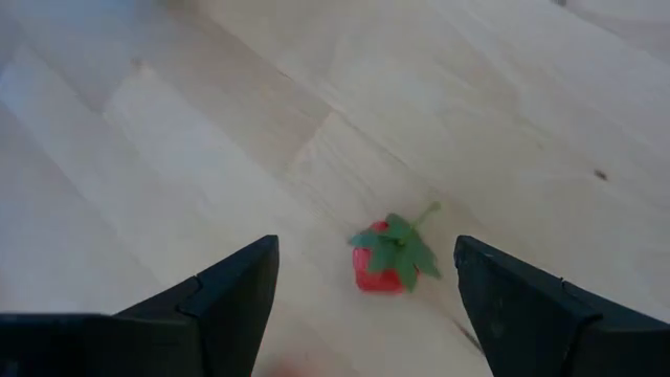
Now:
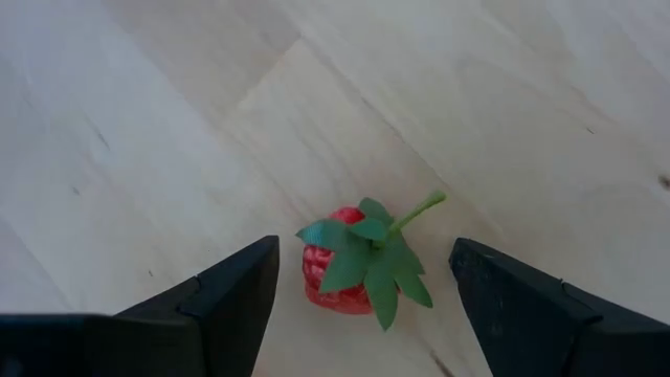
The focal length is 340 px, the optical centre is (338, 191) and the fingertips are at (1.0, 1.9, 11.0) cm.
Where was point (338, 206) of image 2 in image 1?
[371, 219]
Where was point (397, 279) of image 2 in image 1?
[415, 262]
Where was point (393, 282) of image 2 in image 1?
[412, 264]
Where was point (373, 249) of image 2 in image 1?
[398, 245]
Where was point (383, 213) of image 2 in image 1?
[402, 221]
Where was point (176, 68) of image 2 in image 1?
[246, 141]
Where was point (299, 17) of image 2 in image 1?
[329, 97]
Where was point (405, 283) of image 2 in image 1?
[421, 264]
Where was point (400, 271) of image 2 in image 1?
[417, 257]
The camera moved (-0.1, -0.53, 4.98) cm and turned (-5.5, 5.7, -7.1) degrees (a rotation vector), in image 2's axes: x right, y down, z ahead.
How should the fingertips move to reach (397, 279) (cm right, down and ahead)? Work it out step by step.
In image 1: (415, 262)
Lens distortion: small
Without the rotation = (415, 262) rotated by (5.5, -5.7, 7.1) degrees = (372, 234)
Disparity in y = 234 - 279 = -45 px
Pixels from centre = 234 - 191 = 43 px
Depth = (focal length * move down - pixels from centre * move ahead) / disparity = (340 * (-0.53) - 43 * 4.98) / (-45) = (-180.2 - 214.14) / (-45) = -394.34 / (-45) = 8.8 cm
Right of the camera = (x - centre x) * depth / focal length = (397 - 338) * 8.8 / 340 = 1.5 cm
Down from the camera = (y - centre y) * depth / focal length = (279 - 191) * 8.8 / 340 = 2.3 cm
From the fingertips = (right, down, depth) - fingertips = (1.5, 2.3, 8.8) - (1.0, 1.9, 11.0) = (0.5, 0.4, -2.2) cm
Between the fingers? yes
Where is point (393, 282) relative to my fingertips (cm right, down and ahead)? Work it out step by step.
In image 1: (412, 264)
Lens distortion: small
Without the rotation = (412, 264) rotated by (5.5, -5.7, 7.1) degrees = (369, 236)
Disparity in y = 236 - 282 = -46 px
Pixels from centre = 236 - 191 = 45 px
Depth = (focal length * move down - pixels from centre * move ahead) / disparity = (340 * (-0.53) - 45 * 4.98) / (-46) = (-180.2 - 224.1) / (-46) = -404.3 / (-46) = 8.8 cm
Right of the camera = (x - centre x) * depth / focal length = (393 - 338) * 8.8 / 340 = 1.4 cm
Down from the camera = (y - centre y) * depth / focal length = (282 - 191) * 8.8 / 340 = 2.4 cm
From the fingertips = (right, down, depth) - fingertips = (1.4, 2.4, 8.8) - (1.0, 1.9, 11.0) = (0.4, 0.5, -2.2) cm
Between the fingers? yes
